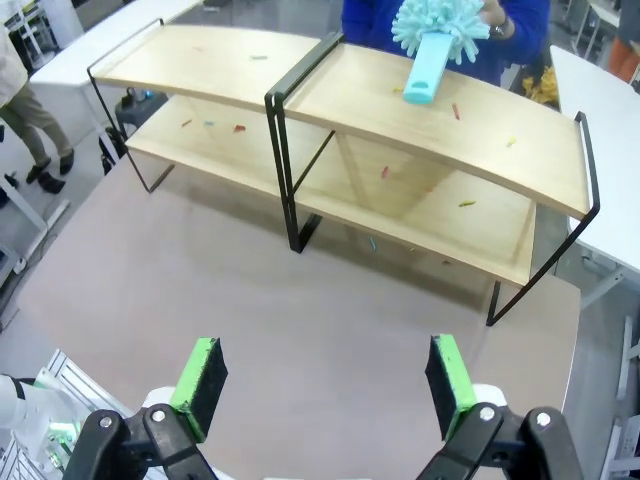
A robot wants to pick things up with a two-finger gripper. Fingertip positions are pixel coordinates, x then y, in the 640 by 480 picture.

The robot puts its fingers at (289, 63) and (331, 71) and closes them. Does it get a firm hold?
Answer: Yes

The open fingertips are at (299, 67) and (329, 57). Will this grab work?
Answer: No

